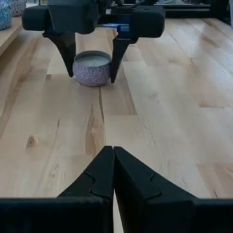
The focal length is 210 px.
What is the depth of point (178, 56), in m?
0.41
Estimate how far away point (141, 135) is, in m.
0.24
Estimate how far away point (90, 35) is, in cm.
49.1
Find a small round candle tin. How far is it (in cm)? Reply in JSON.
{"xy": [92, 68], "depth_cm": 29.8}
